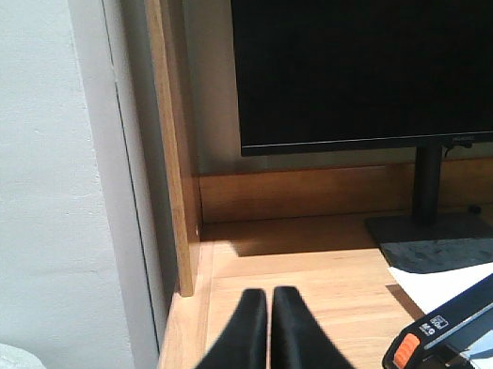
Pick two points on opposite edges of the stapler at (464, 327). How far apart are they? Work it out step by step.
Actual size ~ 5.3 cm
Endpoints: (448, 301), (483, 357)
Size in pixels = sqrt((483 - 448)**2 + (357 - 301)**2) = 66 px
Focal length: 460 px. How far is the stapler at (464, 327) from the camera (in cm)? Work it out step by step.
Distance = focal length * actual size / size in pixels = 460 * 5.3 / 66 = 36.9 cm
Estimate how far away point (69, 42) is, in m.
0.42
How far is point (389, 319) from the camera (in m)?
0.47
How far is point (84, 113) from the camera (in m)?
0.45
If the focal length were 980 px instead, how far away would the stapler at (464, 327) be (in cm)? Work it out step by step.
Distance = focal length * actual size / size in pixels = 980 * 5.3 / 66 = 78.7 cm
